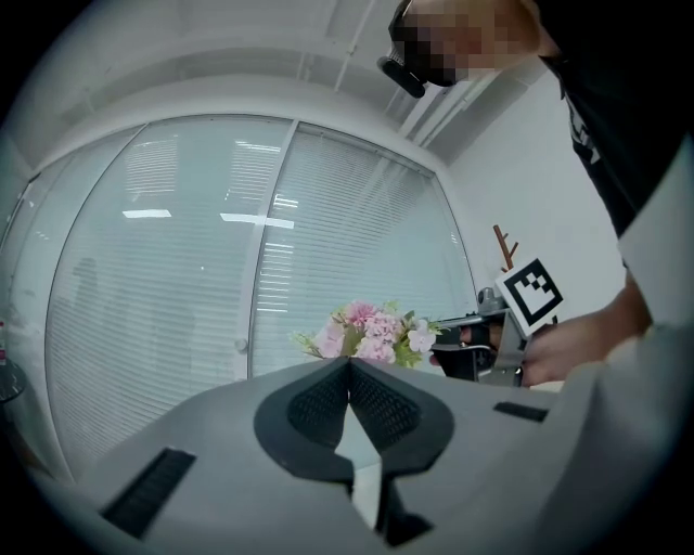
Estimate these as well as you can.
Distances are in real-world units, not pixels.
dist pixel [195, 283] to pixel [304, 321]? That's roughly 0.352 metres.
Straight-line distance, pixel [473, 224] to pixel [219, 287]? Roughly 1.603 metres.
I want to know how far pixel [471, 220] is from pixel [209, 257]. 1.631 metres
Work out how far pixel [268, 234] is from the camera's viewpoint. About 0.518 metres.
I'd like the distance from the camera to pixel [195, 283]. Its depth is about 0.382 metres.
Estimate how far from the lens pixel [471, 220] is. That's 1.103 metres.
